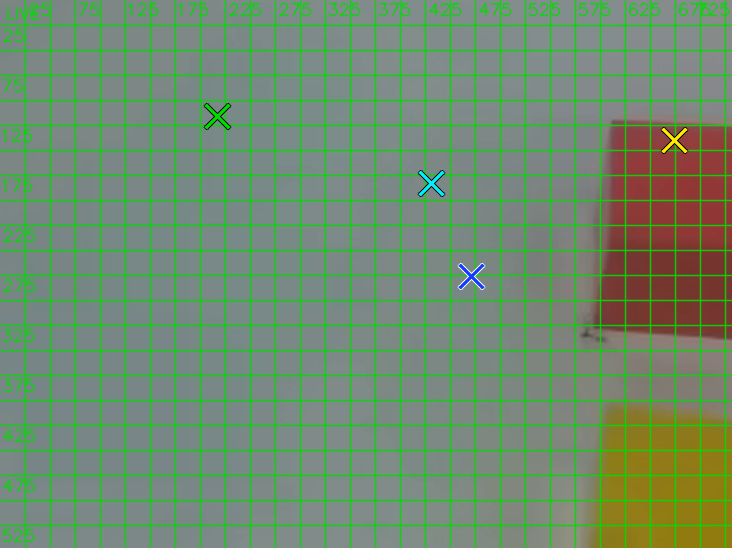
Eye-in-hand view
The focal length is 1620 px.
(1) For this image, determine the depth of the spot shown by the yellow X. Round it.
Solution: Around 0.43 m
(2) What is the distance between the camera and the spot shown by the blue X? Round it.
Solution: Around 0.46 m
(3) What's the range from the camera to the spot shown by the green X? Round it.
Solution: Around 0.50 m
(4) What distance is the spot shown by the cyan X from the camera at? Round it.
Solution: Around 0.48 m
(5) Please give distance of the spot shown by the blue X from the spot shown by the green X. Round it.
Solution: Around 0.10 m
